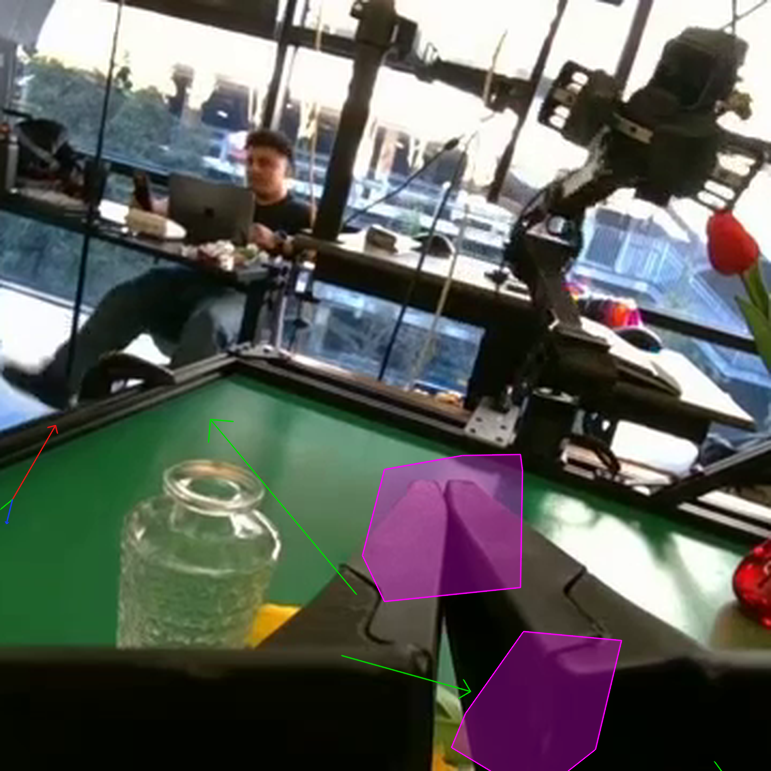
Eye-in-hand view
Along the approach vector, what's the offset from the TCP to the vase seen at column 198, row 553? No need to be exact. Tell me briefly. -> 18 cm from the fingertips.
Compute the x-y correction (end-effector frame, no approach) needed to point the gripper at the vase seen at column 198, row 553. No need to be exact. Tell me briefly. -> Roughly 9 cm left and 13 cm down.
